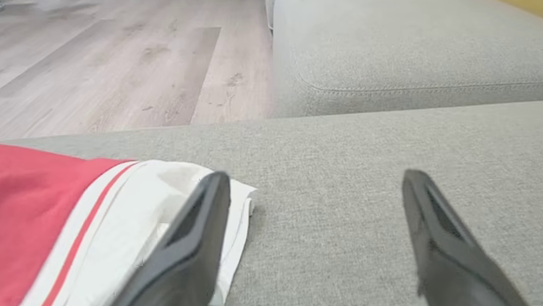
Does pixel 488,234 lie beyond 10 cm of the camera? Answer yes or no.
yes
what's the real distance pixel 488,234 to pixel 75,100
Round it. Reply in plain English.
Between pixel 488,234 and pixel 75,100, the distance is 149 cm.
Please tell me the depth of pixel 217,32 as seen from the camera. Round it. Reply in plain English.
The camera is separated from pixel 217,32 by 219 cm.
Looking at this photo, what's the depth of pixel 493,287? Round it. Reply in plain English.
The depth of pixel 493,287 is 7 cm.
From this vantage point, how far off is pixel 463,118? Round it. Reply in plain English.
The z-distance from the camera to pixel 463,118 is 38 cm.
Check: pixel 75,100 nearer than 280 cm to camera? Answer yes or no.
yes
